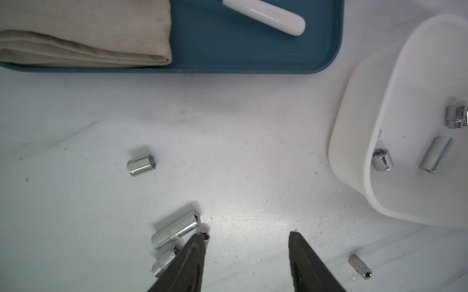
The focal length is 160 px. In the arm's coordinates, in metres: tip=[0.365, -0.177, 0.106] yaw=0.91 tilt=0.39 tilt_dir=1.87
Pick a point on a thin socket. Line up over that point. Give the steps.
Thin socket: pixel (358, 265)
Going straight down, the gripper lands at: (221, 181)
Gap right in the picture ≈ 0.183 m
Gap up in the picture ≈ -0.123 m
Picture right, in the arm's axes = (cos(yaw), sin(yaw)) = (cos(0.91), sin(0.91)) = (0.614, 0.790)
Picture up, in the arm's axes = (-sin(yaw), cos(yaw)) = (-0.790, 0.614)
Move = gap right × picture right + gap up × picture up = 0.183 × (0.614, 0.790) + (-0.123) × (-0.790, 0.614) = (0.210, 0.069) m
New position = tip + move = (0.365, -0.177) + (0.210, 0.069) = (0.575, -0.108) m
Distance to move = √(0.210² + 0.069²) = 0.221 m
Lined up before moving (within 0.02 m)? 0.221 ≥ 0.02, so no
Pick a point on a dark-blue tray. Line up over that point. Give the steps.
Dark-blue tray: pixel (220, 41)
Going straight down, the gripper lands at: (221, 181)
Gap right in the picture ≈ 0.001 m
Gap up in the picture ≈ 0.132 m
Picture right, in the arm's axes = (cos(yaw), sin(yaw)) = (cos(0.91), sin(0.91)) = (0.614, 0.790)
Picture up, in the arm's axes = (-sin(yaw), cos(yaw)) = (-0.790, 0.614)
Move = gap right × picture right + gap up × picture up = 0.001 × (0.614, 0.790) + 0.132 × (-0.790, 0.614) = (-0.104, 0.082) m
New position = tip + move = (0.365, -0.177) + (-0.104, 0.082) = (0.261, -0.095) m
Distance to move = √((-0.104)² + 0.082²) = 0.132 m
Lined up before moving (within 0.02 m)? 0.132 ≥ 0.02, so no
